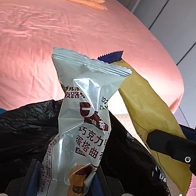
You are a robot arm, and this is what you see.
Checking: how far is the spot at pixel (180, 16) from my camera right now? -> 1817 millimetres
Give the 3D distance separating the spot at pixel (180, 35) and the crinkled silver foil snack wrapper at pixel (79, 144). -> 2189 millimetres
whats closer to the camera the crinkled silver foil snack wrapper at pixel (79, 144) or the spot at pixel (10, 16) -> The crinkled silver foil snack wrapper at pixel (79, 144)
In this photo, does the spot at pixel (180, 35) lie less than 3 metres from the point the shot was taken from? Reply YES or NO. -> YES
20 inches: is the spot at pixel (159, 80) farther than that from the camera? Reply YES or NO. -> YES
